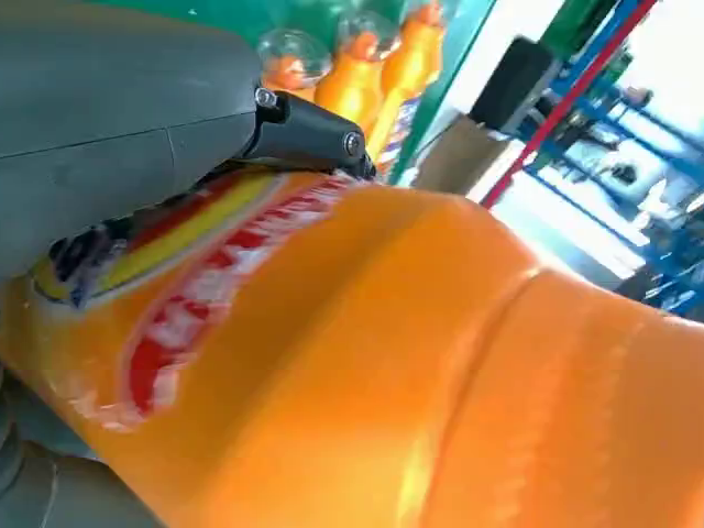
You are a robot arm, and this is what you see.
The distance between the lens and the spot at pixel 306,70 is 382 mm.
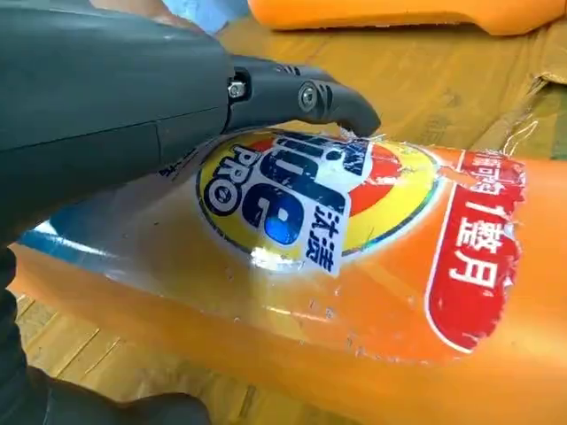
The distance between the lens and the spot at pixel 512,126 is 194 mm.
